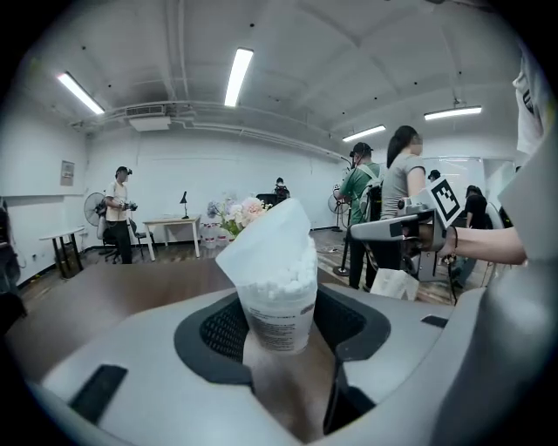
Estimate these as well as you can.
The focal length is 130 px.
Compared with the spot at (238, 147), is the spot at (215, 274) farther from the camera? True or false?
False
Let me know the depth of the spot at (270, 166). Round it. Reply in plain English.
Estimated at 3.4 meters.
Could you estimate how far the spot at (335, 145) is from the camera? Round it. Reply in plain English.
Roughly 4.1 meters from the viewpoint.
